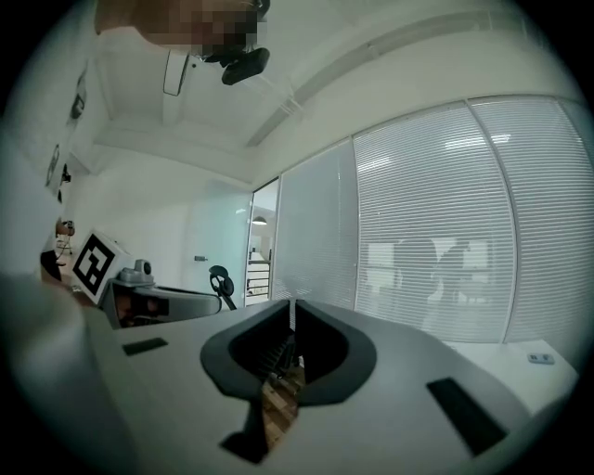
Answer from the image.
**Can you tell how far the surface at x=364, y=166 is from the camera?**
Looks like 104.6 centimeters.

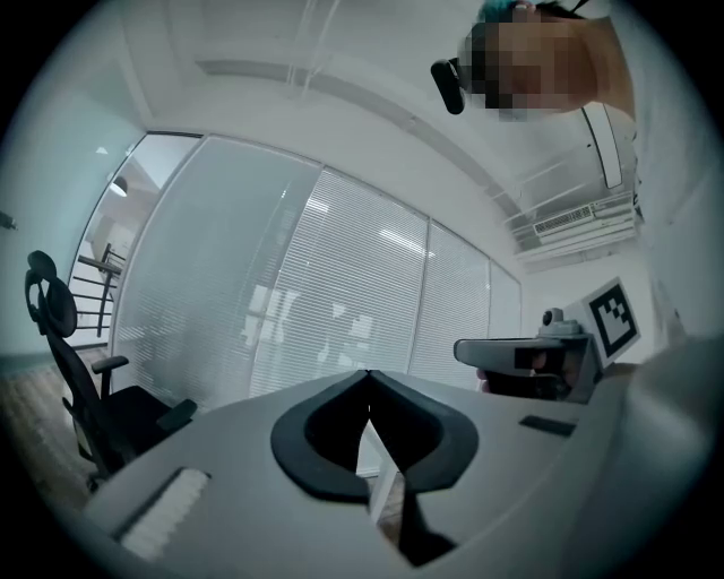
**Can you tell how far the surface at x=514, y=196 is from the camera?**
Looks like 187.0 centimeters.

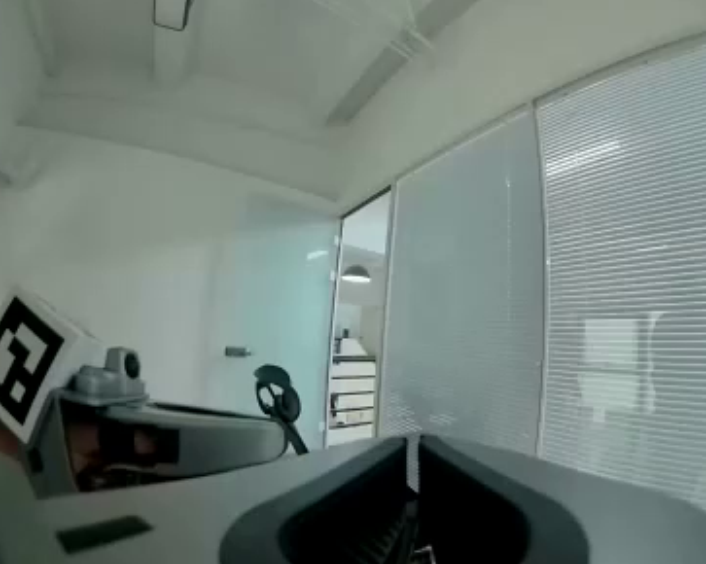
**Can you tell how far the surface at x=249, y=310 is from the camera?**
Looks like 232.6 centimeters.

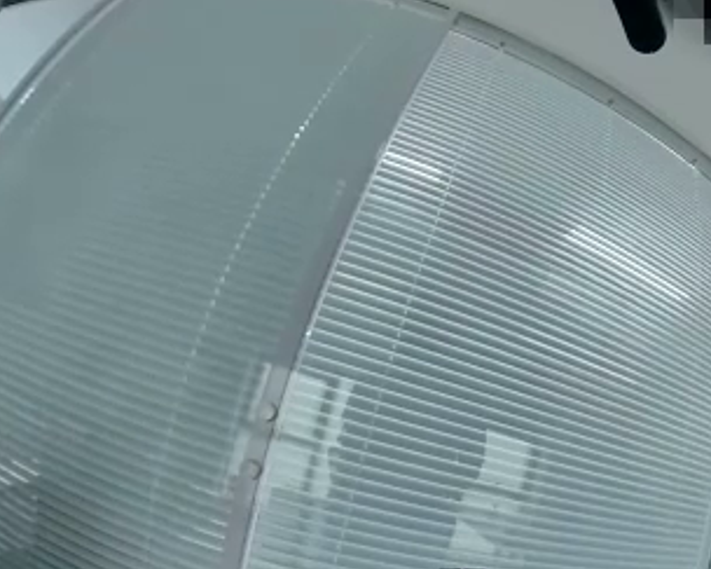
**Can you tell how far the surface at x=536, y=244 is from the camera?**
Looks like 70.6 centimeters.

